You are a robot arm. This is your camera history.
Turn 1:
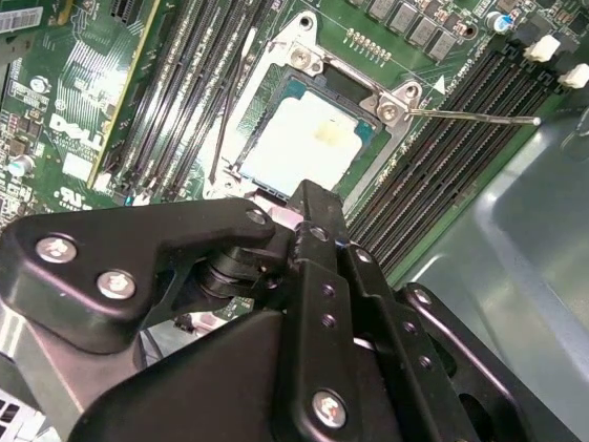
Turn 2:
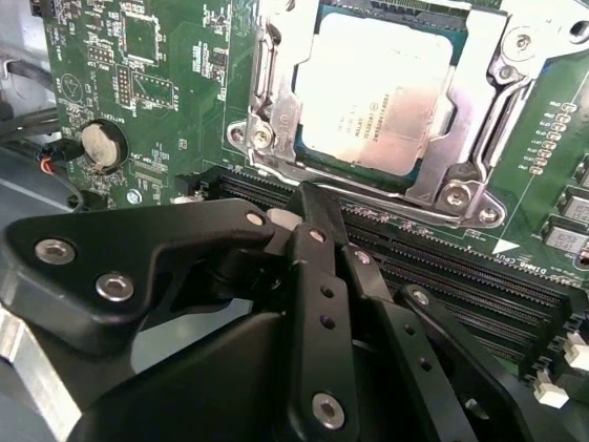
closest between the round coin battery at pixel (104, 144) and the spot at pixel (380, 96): the spot at pixel (380, 96)
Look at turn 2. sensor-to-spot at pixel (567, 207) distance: 5in
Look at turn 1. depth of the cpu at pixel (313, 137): 8in
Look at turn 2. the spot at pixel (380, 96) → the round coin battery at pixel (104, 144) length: 5in
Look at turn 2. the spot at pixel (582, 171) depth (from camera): 5in
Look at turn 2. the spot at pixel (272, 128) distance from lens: 6in
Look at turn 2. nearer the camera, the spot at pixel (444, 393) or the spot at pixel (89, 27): the spot at pixel (444, 393)
